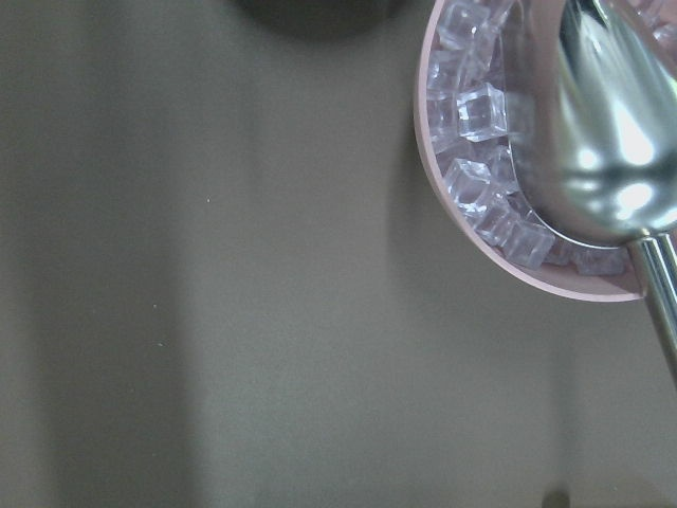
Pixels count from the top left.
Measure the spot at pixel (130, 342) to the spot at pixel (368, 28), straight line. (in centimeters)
The distance is about 24.8 centimeters.
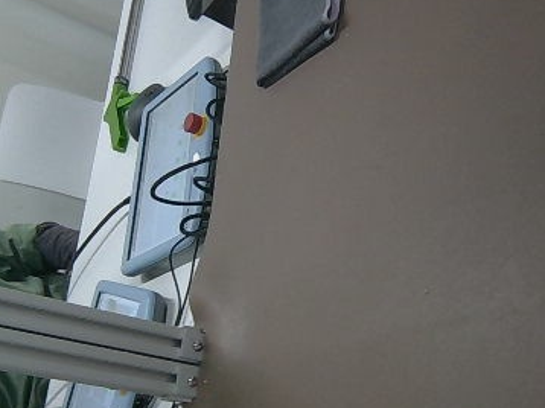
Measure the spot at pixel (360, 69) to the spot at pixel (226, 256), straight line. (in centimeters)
The distance is about 22.5 centimeters.
